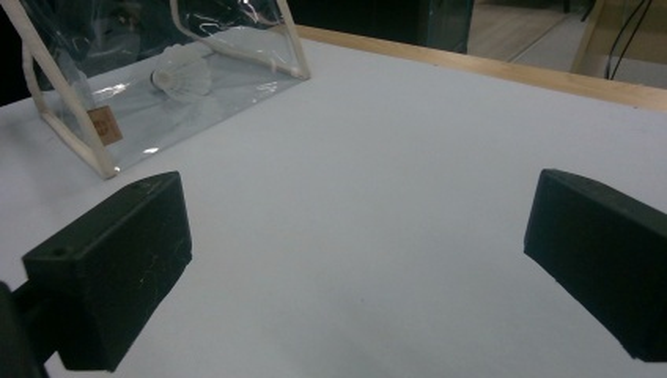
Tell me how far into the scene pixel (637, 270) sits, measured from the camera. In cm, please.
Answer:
Pixel (637, 270) is at a depth of 6.4 cm.
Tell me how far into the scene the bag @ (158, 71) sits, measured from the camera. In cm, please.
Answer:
The bag @ (158, 71) is at a depth of 44.7 cm.
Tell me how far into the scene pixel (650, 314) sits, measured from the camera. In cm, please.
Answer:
Pixel (650, 314) is at a depth of 6.2 cm.
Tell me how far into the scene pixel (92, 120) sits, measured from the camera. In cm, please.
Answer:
Pixel (92, 120) is at a depth of 27.9 cm.
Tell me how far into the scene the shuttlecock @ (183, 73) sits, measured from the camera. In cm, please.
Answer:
The shuttlecock @ (183, 73) is at a depth of 45.8 cm.
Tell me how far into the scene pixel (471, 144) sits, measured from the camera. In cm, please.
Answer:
Pixel (471, 144) is at a depth of 29.3 cm.
